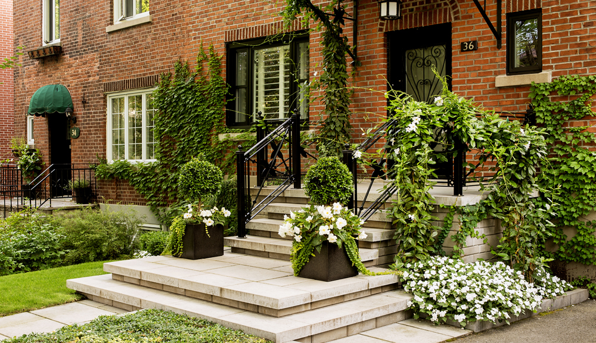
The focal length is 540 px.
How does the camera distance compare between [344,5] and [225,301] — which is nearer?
[225,301]

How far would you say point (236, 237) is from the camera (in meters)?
6.65

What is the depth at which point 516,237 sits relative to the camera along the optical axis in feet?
19.0

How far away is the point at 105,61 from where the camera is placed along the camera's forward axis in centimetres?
1231

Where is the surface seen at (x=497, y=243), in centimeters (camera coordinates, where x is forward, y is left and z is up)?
(614, -226, -82)

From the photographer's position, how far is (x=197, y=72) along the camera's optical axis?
10453mm

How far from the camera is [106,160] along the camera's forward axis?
1231 cm

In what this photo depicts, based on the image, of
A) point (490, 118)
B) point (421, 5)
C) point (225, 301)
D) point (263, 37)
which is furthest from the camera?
point (263, 37)

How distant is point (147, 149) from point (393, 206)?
7405 millimetres

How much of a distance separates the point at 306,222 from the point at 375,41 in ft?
12.7

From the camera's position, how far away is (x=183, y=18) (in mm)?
10688

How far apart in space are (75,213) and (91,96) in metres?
3.58

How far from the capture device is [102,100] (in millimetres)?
12375

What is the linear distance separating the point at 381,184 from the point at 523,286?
8.27 feet

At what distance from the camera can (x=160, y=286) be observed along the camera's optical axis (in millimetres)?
5477

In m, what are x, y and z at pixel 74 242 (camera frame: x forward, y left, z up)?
(8.19, 3.37, -1.08)

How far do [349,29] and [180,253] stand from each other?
4.27 m

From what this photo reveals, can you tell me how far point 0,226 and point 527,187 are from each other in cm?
792

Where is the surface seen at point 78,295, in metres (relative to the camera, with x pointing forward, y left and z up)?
(5.89, 2.38, -1.35)

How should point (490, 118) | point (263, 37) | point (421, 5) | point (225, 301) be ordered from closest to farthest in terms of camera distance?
point (225, 301) < point (490, 118) < point (421, 5) < point (263, 37)

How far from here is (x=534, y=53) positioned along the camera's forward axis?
21.8 feet

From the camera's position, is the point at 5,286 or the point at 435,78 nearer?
the point at 5,286

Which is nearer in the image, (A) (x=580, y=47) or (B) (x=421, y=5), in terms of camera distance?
(A) (x=580, y=47)
